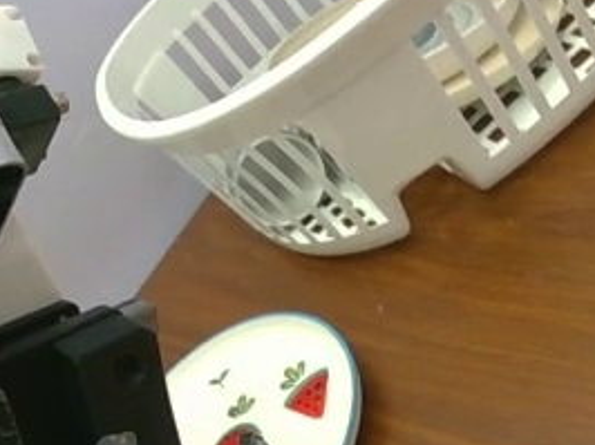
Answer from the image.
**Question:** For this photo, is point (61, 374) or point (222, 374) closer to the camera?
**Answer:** point (61, 374)

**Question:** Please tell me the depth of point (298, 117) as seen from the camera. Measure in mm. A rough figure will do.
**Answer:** 501

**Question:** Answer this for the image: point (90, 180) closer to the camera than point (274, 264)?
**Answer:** no

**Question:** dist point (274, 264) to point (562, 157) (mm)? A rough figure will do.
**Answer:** 222

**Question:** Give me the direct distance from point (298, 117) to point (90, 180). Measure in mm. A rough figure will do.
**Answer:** 341

